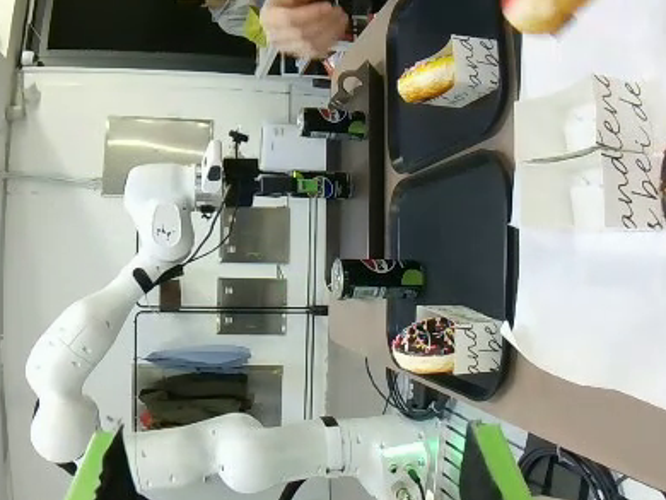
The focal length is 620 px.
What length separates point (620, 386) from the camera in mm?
403

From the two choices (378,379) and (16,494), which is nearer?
(378,379)

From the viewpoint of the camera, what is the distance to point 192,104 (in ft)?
14.011

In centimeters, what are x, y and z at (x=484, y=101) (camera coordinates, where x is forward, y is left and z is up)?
(65.3, -16.7, 16.2)

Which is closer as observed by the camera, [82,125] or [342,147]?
[342,147]

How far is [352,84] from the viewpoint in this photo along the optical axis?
114.5 cm

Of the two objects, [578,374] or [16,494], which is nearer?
[578,374]

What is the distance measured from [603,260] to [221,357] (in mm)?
3715

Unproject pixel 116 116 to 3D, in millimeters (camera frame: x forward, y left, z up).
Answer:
(4163, 1529, 962)

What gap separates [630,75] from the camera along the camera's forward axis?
1.333ft

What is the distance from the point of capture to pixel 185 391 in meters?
3.951

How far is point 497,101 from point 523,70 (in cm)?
8.7

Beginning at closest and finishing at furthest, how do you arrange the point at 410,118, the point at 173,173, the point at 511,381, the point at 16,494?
the point at 511,381
the point at 410,118
the point at 173,173
the point at 16,494

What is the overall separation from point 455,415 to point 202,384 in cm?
319.4

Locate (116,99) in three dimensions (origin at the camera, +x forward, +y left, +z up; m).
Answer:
(4.162, 1.534, 1.090)

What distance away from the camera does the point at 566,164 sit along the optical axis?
476 millimetres

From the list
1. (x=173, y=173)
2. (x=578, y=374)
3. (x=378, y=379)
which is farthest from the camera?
(x=378, y=379)

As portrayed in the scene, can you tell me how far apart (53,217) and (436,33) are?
12.830 ft

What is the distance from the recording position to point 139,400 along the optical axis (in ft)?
12.767

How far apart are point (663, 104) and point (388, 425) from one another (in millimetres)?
879

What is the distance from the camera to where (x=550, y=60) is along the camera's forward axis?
0.496 metres

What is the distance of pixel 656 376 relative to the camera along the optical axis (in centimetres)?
37.3

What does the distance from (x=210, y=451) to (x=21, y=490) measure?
3.865 metres
